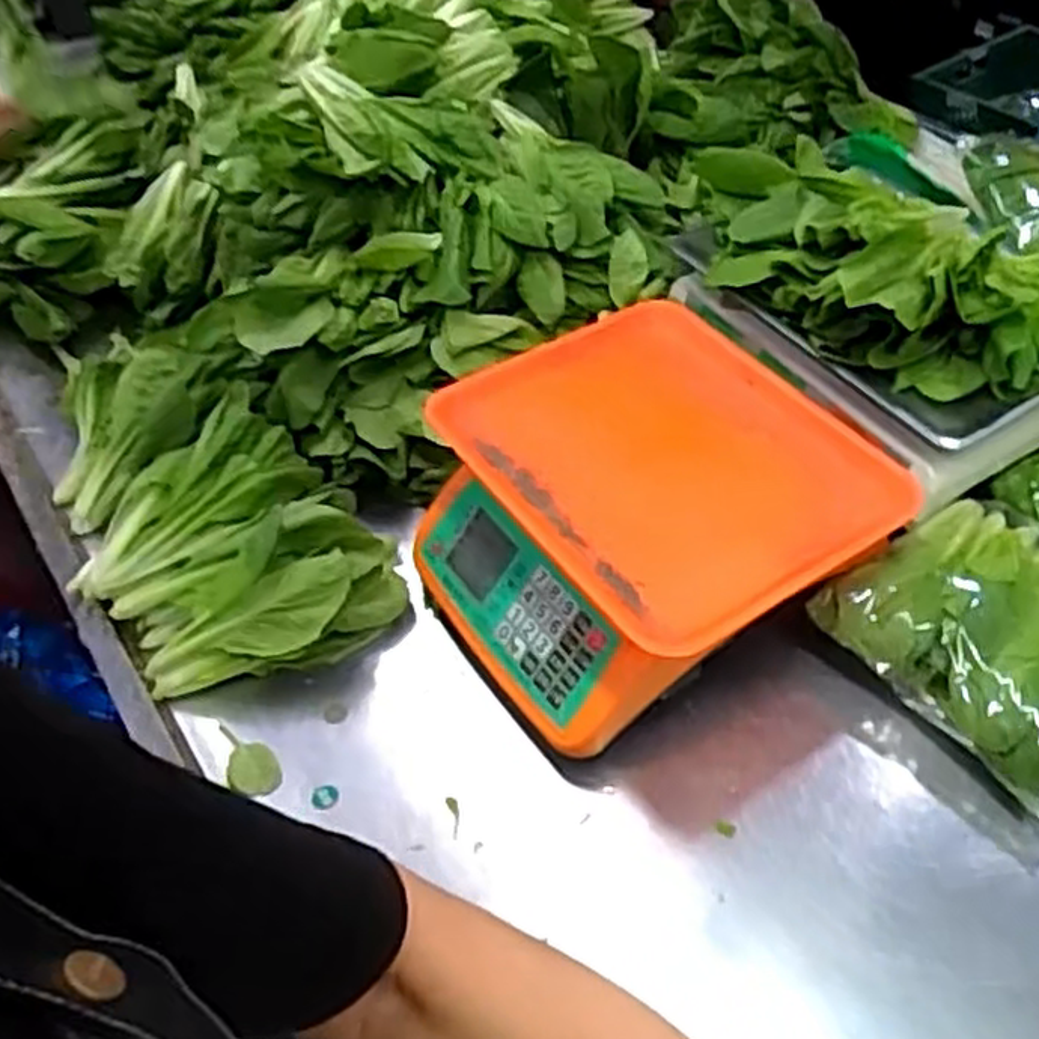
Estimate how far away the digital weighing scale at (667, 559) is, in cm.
73.2
